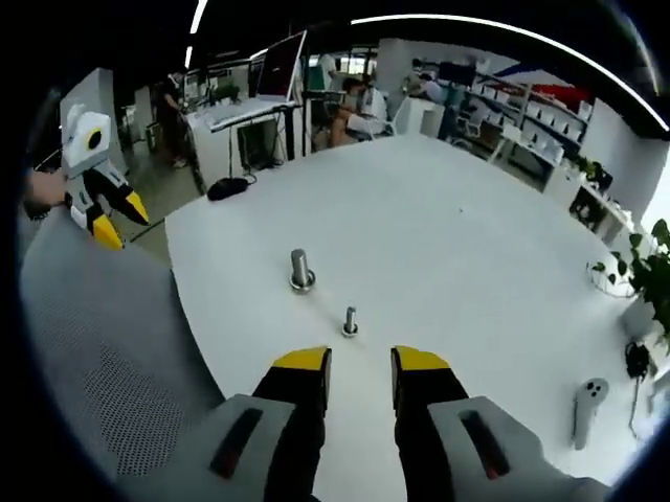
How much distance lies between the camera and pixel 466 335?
0.27 metres

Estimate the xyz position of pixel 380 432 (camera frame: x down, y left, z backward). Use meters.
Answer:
(0.194, -0.032, -0.179)

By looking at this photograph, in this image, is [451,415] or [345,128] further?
[345,128]

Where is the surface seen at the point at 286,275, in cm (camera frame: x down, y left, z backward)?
(3.5, 9.8, -32.5)

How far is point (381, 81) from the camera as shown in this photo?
376.1 centimetres

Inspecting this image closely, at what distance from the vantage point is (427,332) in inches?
10.65

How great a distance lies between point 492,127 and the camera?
10.986 ft

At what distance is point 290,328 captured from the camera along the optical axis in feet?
0.87

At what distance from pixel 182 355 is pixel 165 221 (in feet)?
1.24

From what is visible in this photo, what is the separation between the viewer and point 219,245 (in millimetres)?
363

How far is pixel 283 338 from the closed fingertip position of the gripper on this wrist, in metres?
0.17

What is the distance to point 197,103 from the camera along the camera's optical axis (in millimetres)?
2666

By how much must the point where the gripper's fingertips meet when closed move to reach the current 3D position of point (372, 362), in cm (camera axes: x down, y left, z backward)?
(7.6, -1.4, -11.3)

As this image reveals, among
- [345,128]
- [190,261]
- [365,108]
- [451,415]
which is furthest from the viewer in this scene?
[345,128]

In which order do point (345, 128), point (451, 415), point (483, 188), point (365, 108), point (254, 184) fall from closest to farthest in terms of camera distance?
point (451, 415) < point (254, 184) < point (483, 188) < point (365, 108) < point (345, 128)

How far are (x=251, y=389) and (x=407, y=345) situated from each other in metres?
0.20

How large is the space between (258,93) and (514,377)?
1.14 m

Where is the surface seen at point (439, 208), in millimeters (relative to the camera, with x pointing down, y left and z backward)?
(-103, -207, -486)

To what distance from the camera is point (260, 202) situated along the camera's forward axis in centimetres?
46.5

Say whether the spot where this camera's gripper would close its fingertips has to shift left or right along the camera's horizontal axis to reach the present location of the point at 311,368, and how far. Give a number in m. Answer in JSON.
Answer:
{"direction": "left", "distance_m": 0.028}

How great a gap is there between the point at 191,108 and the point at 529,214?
15.905 ft

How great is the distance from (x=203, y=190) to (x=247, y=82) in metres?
3.15

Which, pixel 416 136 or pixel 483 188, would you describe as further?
pixel 416 136

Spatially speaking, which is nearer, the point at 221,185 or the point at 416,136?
the point at 221,185

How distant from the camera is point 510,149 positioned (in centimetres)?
325.2

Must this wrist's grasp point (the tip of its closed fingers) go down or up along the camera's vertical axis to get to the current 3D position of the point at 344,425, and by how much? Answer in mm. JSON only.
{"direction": "down", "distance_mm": 130}

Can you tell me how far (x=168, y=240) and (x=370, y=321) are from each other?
17.87 inches
